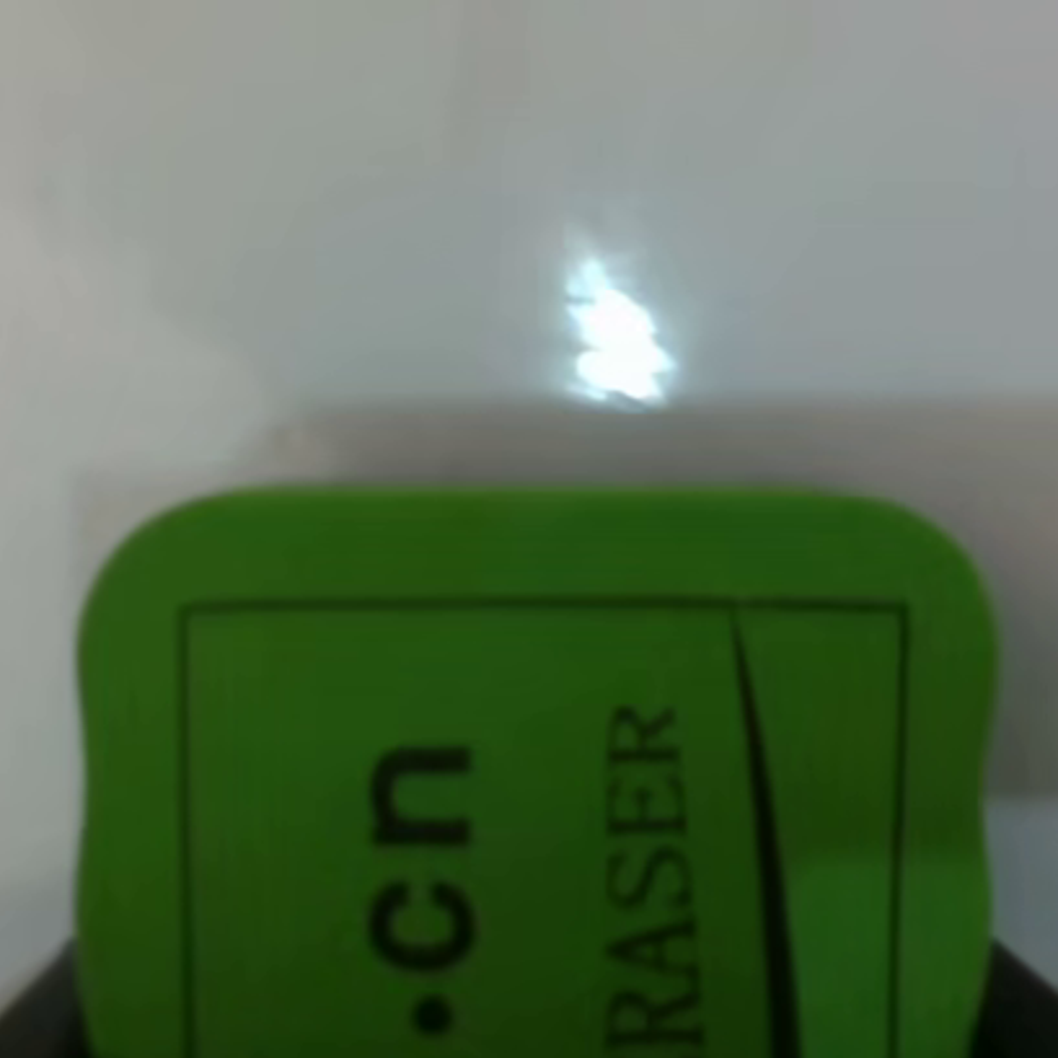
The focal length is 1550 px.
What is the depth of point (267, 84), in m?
0.11
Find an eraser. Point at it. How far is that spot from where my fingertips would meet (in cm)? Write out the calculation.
Where the fingertips would meet: pixel (537, 1031), depth ≈ 12.0 cm
Eraser: pixel (534, 857), depth ≈ 9.5 cm
Ahead = object depth − fingertip depth = 9.5 − 12.0 = -2.5 cm
Right of the fingertips ≈ -0.1 cm
Down from the fingertips ≈ -1.7 cm
Total distance = √(ahead² + right² + down²) = √((-2.5)² + (-0.1)² + (-1.7)²) = 3.0 cm
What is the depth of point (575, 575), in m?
0.09
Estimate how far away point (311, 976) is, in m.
0.10
